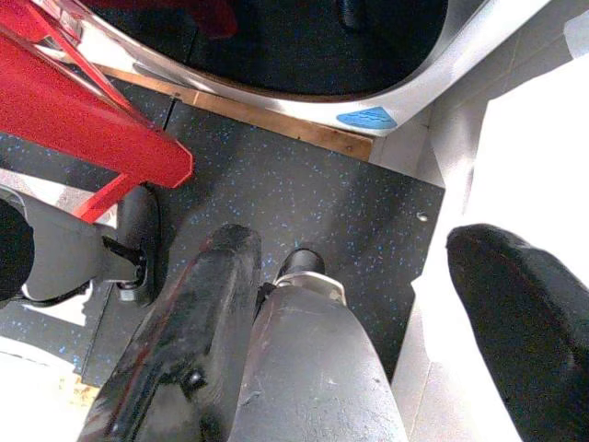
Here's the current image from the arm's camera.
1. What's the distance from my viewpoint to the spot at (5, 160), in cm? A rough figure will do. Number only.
65
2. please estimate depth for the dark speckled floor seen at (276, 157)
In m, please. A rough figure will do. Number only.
0.64
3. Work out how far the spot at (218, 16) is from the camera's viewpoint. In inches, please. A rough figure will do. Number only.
21
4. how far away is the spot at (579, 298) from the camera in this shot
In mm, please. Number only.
63
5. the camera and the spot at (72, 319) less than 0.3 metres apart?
no
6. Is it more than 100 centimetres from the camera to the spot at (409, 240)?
no
